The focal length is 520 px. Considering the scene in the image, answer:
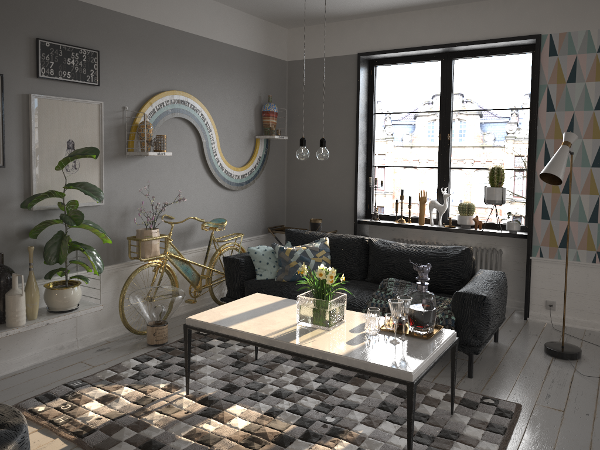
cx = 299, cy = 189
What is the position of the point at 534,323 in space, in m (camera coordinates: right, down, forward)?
(2.14, 1.22, 4.73)

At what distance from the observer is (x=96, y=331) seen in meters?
4.10

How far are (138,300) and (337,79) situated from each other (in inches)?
129

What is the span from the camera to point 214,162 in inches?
202

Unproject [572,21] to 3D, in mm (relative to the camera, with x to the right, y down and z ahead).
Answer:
(2397, -1473, 4556)

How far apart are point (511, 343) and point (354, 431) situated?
2.01 metres

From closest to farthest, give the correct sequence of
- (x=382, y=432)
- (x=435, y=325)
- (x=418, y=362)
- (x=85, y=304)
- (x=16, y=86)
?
(x=418, y=362) < (x=382, y=432) < (x=435, y=325) < (x=16, y=86) < (x=85, y=304)

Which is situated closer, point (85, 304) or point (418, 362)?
point (418, 362)

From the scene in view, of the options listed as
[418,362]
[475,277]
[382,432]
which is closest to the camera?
[418,362]

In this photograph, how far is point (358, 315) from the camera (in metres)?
3.23

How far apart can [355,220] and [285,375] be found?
8.29ft

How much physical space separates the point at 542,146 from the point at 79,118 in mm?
3959

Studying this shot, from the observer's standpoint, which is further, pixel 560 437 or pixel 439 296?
pixel 439 296

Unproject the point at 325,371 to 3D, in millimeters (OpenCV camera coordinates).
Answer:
(175, 1250, 3568)

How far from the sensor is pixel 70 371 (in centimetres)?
355

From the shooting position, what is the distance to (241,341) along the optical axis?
2.90 metres

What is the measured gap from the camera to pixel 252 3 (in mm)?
5147

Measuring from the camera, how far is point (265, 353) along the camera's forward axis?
3.87m

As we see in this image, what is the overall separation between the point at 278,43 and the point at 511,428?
15.0ft

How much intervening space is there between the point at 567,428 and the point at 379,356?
1261 millimetres

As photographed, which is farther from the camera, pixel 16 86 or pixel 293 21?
pixel 293 21

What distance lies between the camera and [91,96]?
156 inches

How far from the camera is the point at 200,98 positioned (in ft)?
16.3
